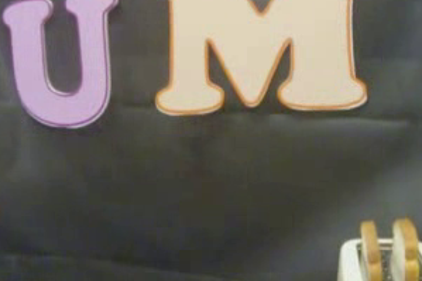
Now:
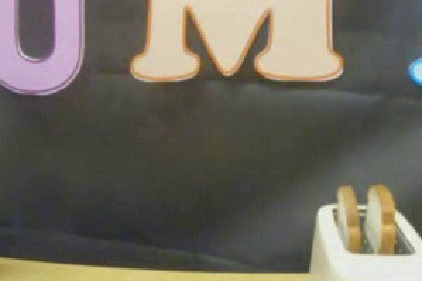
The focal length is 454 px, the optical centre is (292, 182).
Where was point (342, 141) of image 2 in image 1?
[371, 169]
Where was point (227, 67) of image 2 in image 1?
[251, 98]
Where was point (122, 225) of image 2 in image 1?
[152, 256]
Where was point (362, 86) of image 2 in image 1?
[387, 113]
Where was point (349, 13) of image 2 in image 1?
[370, 38]
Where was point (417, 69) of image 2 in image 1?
out of view
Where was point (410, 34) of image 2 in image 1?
out of view
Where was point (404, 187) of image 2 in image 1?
out of view
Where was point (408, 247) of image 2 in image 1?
out of view
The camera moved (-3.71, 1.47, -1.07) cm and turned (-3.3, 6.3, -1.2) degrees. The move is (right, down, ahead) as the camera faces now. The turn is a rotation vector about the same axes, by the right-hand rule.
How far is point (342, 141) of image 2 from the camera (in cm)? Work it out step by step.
Match in image 1: (371, 169)
Lens distortion: too large to triangulate
Estimated depth ≈ 78.7 cm
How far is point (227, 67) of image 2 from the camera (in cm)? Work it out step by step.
Match in image 1: (251, 98)
Lens distortion: too large to triangulate
Estimated depth ≈ 73.9 cm
